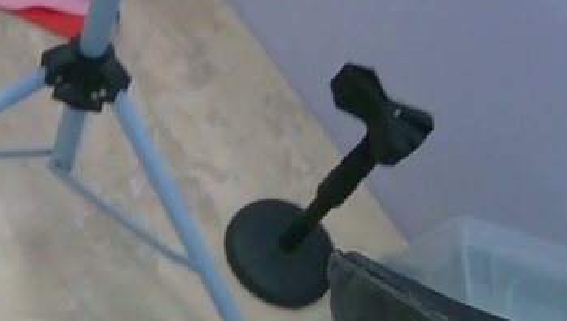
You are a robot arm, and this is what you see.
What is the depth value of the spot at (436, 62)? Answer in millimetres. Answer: 695
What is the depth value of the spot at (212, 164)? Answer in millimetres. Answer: 731
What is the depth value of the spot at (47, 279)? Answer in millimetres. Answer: 591
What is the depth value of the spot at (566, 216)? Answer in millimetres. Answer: 645
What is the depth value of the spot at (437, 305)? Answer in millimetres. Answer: 114
